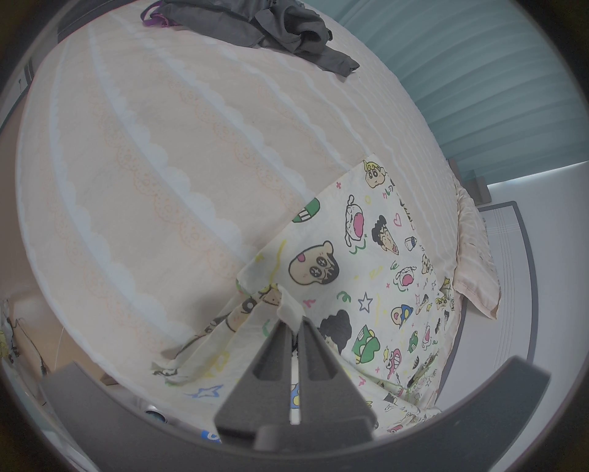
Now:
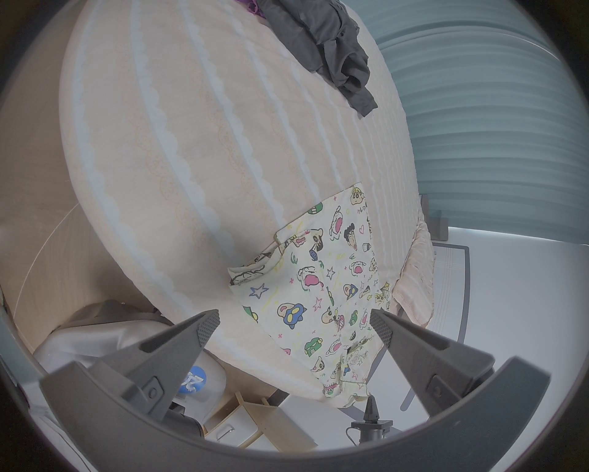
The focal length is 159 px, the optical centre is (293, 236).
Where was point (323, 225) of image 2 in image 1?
[330, 234]
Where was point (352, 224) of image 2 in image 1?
[380, 217]
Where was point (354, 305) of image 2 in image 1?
[412, 326]
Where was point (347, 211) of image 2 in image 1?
[367, 199]
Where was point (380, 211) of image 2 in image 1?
[413, 188]
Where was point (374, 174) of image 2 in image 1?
[388, 142]
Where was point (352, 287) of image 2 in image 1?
[403, 309]
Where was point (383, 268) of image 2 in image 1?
[438, 261]
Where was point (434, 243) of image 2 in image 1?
[479, 208]
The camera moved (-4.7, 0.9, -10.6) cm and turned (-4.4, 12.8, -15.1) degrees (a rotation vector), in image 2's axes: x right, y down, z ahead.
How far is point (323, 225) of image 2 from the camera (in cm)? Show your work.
Same point in image 1: (330, 234)
Lens distortion: small
Corrected for the turn = (330, 234) rotated by (4.4, -12.8, 15.1) degrees = (295, 227)
Parallax in x = 295 − 323 = -28 px
Pixels from centre = 295 − 293 = 2 px
Depth = (focal length × move right − pixels from centre × move ahead) ÷ parallax = (159 × (-4.7) − 2 × (-10.6)) ÷ (-28) = (-747.3 − (-21.2)) ÷ (-28) = -726.1 ÷ (-28) = 25.9 cm
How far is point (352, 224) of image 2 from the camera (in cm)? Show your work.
Same point in image 1: (380, 217)
Lens distortion: too large to triangulate
Depth by eye ≈ 32.5 cm
